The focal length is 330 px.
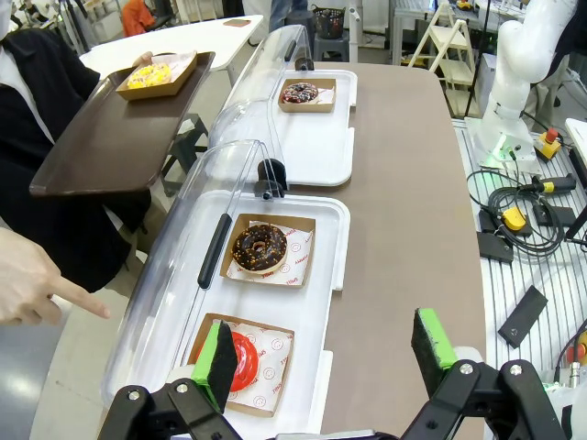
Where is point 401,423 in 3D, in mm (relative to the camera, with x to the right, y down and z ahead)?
(154, 282, 396)

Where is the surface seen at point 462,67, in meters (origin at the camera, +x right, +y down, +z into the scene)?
(1.107, -1.024, 1.806)

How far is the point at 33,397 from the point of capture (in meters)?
1.191

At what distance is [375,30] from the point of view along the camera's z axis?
270.2cm

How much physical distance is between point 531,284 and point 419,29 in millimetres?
2498

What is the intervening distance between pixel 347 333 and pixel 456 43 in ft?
5.792

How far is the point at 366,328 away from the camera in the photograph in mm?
487

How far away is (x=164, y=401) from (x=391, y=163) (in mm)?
668

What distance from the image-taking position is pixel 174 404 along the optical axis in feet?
0.304

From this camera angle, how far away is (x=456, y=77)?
174.4 cm

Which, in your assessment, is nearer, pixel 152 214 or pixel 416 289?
pixel 416 289

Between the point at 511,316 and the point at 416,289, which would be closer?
the point at 416,289

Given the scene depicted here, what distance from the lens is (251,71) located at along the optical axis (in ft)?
2.193

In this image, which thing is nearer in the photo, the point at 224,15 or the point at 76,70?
the point at 76,70

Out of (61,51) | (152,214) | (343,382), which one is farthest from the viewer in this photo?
(152,214)

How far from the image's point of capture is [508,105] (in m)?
0.725

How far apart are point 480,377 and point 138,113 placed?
634 millimetres

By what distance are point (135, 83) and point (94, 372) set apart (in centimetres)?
137.8

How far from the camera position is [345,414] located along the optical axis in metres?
0.413

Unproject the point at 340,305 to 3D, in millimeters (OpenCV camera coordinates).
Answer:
(76, 129, 513)

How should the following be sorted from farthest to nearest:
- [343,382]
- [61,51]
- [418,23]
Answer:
1. [418,23]
2. [61,51]
3. [343,382]

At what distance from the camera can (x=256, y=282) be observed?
0.528 metres

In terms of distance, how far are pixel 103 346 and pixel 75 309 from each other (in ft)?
1.019
